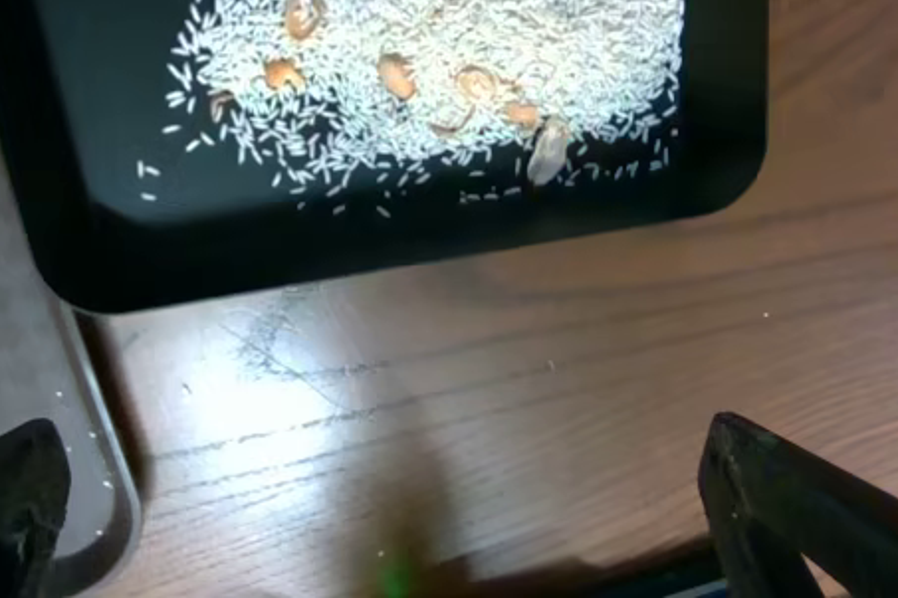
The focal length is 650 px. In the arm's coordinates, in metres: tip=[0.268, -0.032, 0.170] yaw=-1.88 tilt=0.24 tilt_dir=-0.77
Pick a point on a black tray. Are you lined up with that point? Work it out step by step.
Black tray: pixel (74, 22)
Going straight down, the gripper lands at: (325, 231)
Error right in the picture ≈ -0.094 m
Error up in the picture ≈ 0.082 m
Picture right, in the arm's axes = (cos(yaw), sin(yaw)) = (cos(-1.88), sin(-1.88)) = (-0.304, -0.953)
Picture up, in the arm's axes = (-sin(yaw), cos(yaw)) = (0.953, -0.304)
Move = error right · picture right + error up · picture up = -0.094 · (-0.304, -0.953) + 0.082 · (0.953, -0.304) = (0.107, 0.065) m
Goal = tip + move = (0.268, -0.032) + (0.107, 0.065) = (0.375, 0.033) m
Length of the move = √(0.107² + 0.065²) = 0.125 m
Lined up (within 0.02 m)? 0.125 ≥ 0.02, so no
